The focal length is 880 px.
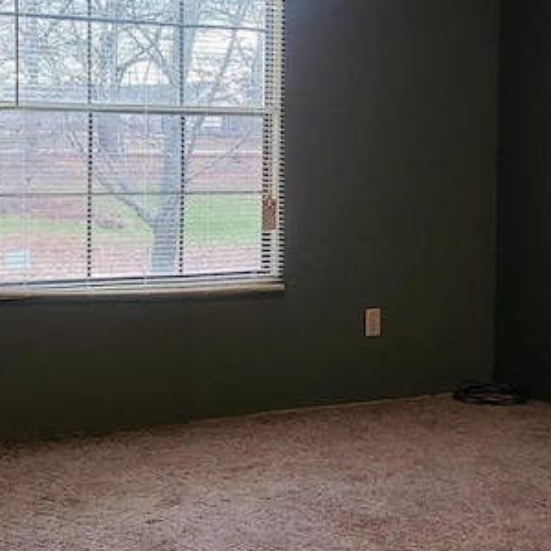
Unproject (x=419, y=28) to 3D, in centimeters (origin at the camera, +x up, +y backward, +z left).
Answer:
(112, -395, -66)

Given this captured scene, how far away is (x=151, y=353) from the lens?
3.60 metres

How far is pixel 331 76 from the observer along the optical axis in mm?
3810

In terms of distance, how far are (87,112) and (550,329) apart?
218cm

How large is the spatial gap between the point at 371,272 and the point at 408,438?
0.82 metres

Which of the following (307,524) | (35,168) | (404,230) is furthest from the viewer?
(404,230)

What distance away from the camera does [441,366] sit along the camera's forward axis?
4.13 m

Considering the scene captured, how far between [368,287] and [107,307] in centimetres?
117

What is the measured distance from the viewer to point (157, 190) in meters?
3.55

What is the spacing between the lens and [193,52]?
140 inches

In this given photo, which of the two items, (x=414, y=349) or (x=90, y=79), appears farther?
(x=414, y=349)

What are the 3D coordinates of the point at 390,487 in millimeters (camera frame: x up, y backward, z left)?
(-674, -2897, -367)

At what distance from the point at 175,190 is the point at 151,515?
1396 mm

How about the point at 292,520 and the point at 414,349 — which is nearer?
the point at 292,520

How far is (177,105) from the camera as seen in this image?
354 centimetres

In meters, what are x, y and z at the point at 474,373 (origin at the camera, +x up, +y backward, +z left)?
(-0.45, -4.19, -0.93)

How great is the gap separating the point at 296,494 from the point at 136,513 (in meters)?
0.50

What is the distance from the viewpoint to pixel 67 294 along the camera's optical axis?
11.3 feet

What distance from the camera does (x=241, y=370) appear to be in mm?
3751

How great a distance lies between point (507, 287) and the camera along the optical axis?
13.6 feet

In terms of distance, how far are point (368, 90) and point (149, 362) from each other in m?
1.52

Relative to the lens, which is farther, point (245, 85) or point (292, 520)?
point (245, 85)

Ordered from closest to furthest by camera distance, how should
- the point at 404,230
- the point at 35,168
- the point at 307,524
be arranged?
1. the point at 307,524
2. the point at 35,168
3. the point at 404,230
